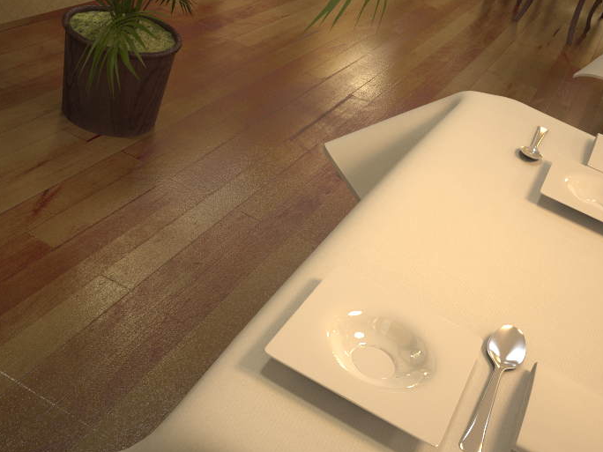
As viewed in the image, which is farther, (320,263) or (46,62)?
(46,62)

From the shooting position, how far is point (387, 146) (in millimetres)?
1362

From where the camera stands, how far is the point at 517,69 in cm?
405

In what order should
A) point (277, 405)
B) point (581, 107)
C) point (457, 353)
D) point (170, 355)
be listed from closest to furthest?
point (277, 405) < point (457, 353) < point (170, 355) < point (581, 107)

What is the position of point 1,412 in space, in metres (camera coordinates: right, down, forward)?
(-0.55, 0.34, 1.48)

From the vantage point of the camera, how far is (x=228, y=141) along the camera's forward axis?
2558 mm

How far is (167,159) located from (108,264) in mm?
554

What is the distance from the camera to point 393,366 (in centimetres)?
71

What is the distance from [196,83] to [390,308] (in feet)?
7.34

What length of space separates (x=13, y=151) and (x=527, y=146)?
4.93ft

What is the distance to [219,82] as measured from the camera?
2910 mm

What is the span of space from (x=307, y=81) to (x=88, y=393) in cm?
187

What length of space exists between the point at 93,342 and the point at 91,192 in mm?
563

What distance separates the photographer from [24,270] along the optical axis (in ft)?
5.92

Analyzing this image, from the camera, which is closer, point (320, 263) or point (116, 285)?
point (320, 263)

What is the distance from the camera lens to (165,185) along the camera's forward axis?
224cm

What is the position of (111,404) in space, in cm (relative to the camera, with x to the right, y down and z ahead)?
(-37, 35, 156)

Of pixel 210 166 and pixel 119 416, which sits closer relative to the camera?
pixel 119 416

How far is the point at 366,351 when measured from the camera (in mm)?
719

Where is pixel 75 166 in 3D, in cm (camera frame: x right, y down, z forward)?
(-63, -17, 220)

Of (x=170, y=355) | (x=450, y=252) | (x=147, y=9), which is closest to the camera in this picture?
(x=450, y=252)

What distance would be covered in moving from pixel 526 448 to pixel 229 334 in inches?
48.6

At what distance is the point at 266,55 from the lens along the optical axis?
3256mm
